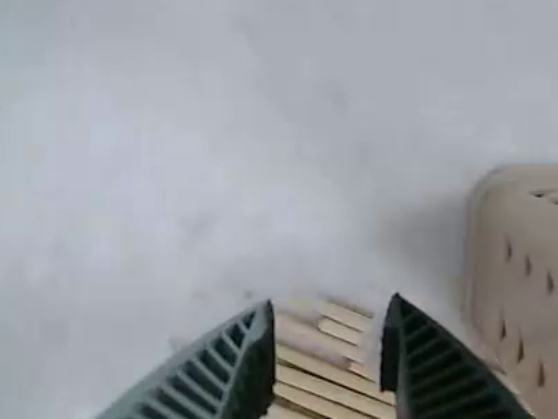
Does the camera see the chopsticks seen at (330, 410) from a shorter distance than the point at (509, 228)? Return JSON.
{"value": false}
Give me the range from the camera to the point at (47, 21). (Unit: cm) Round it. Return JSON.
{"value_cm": 21}
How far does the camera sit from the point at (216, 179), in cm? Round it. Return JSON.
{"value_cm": 23}
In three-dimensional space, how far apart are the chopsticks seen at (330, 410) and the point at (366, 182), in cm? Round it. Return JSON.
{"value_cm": 9}
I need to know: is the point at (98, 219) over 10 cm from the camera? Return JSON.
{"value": true}
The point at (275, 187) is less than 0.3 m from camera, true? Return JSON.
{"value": true}
